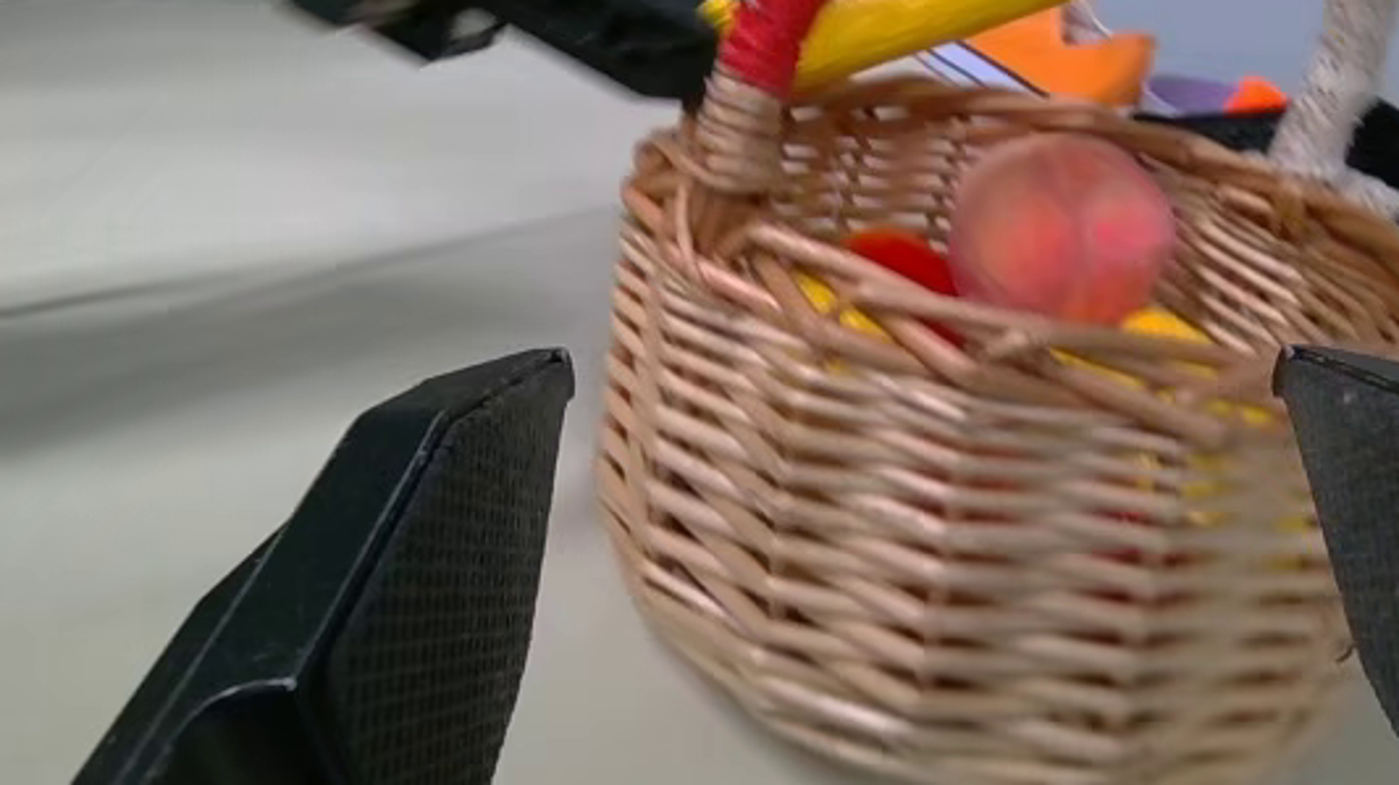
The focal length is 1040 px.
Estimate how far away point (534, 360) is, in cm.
9.6
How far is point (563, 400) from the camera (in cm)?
10.3
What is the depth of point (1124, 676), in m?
0.169
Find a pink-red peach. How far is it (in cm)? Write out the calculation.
Pixel: (1059, 232)
Edges: (953, 202), (1171, 249)
Size in pixels = sqrt((1171 - 953)^2 + (249 - 202)^2) = 223 px
True size ≈ 6.0 cm
Distance from the camera = focal length * true size / size in pixels = 1040 * 6.0 / 223 = 28.0 cm
